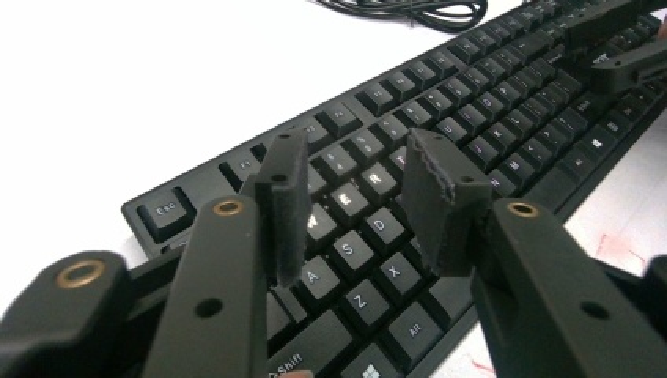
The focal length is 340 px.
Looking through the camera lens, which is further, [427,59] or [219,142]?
[427,59]

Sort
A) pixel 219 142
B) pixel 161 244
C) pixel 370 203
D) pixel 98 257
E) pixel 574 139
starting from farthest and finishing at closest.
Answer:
pixel 574 139 → pixel 219 142 → pixel 370 203 → pixel 161 244 → pixel 98 257

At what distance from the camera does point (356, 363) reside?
4.77 inches

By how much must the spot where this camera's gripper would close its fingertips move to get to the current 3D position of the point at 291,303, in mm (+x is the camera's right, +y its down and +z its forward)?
(-20, 48, 21)

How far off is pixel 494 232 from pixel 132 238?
146 millimetres

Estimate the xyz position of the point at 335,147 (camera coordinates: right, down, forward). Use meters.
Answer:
(0.001, -0.020, 0.166)

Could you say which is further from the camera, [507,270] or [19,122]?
[19,122]

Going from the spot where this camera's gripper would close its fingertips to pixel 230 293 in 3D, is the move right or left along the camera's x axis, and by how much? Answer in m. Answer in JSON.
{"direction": "left", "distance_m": 0.021}

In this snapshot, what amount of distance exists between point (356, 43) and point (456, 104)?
0.305 ft

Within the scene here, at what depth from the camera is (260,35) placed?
0.771 ft

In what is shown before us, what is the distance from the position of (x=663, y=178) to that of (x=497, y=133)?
12.8cm

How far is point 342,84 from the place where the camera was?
222mm

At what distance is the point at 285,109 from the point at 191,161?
6.2cm

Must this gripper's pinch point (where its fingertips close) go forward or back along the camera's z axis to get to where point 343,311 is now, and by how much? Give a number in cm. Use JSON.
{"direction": "forward", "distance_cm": 2.4}

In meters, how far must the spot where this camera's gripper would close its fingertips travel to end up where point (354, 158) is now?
0.064

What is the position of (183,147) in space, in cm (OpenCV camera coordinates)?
(-7.9, -2.2, 17.8)

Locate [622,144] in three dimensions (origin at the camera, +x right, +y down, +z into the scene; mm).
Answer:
(179, -28, 210)

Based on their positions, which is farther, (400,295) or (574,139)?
(574,139)

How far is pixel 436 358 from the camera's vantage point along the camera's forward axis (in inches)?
5.14

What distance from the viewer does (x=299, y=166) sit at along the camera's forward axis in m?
0.090

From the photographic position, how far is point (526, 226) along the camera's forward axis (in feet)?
0.235

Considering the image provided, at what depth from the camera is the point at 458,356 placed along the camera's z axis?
14.5 cm

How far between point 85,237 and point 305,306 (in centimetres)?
10.1

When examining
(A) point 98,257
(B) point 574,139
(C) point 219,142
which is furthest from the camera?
(B) point 574,139

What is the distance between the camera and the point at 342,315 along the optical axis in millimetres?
132

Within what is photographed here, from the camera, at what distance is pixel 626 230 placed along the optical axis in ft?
0.638

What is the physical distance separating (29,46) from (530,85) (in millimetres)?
303
